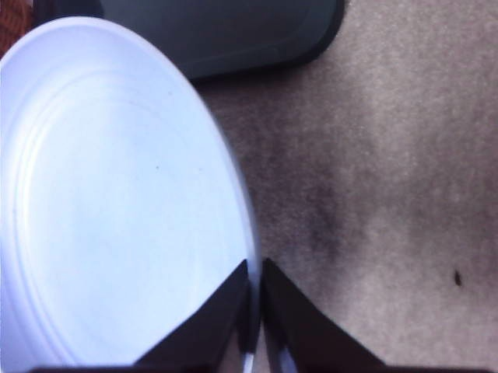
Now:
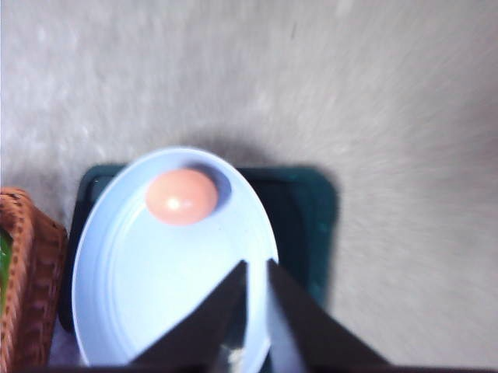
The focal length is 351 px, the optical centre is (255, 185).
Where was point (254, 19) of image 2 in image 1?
out of view
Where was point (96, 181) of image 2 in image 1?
out of view
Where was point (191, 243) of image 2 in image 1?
out of view
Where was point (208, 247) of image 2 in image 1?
out of view
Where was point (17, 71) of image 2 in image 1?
out of view
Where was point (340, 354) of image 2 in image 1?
on the gripper
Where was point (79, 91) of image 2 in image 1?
out of view
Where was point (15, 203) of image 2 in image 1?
out of view
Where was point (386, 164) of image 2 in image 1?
out of view
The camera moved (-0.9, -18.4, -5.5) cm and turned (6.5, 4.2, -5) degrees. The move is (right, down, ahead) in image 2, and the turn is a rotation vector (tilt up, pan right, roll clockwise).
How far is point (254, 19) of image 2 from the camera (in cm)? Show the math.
Same point in image 1: out of view, so can't triangulate
Depth ≈ 29.6 cm
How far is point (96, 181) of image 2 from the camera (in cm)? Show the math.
Same point in image 1: out of view, so can't triangulate
Depth ≈ 35.5 cm
